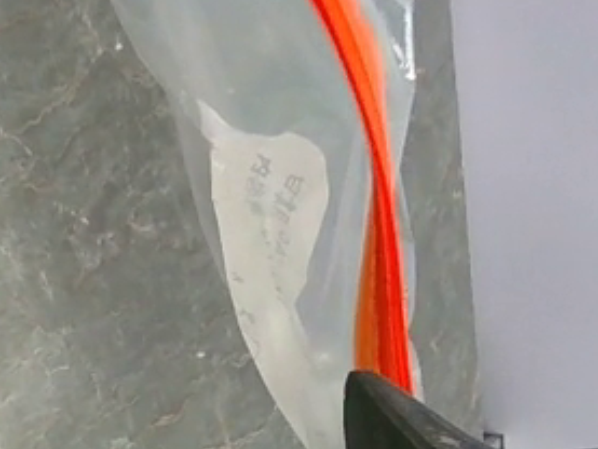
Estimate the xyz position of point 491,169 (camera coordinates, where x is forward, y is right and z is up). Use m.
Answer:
(0.781, 0.165, 0.047)

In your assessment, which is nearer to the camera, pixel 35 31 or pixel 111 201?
pixel 35 31

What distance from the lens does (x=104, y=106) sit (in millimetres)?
342

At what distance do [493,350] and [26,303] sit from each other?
577 mm

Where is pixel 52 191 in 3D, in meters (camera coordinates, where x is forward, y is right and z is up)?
(0.312, -0.093, 0.013)

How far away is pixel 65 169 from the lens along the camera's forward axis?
1.046 feet

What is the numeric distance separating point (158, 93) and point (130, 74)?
0.065 feet

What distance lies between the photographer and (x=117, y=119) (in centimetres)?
34.9

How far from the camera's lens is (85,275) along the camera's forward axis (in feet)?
1.06

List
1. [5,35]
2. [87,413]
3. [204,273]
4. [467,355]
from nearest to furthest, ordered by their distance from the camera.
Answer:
[5,35], [87,413], [204,273], [467,355]

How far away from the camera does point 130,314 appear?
348 mm

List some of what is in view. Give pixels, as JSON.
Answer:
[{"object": "bag", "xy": [262, 109]}]

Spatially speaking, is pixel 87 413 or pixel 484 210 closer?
pixel 87 413

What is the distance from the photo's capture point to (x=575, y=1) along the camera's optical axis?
0.74m

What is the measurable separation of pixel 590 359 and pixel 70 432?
0.56 meters

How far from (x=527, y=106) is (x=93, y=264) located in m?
0.53

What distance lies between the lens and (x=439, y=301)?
0.70 meters

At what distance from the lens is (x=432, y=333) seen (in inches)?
26.64
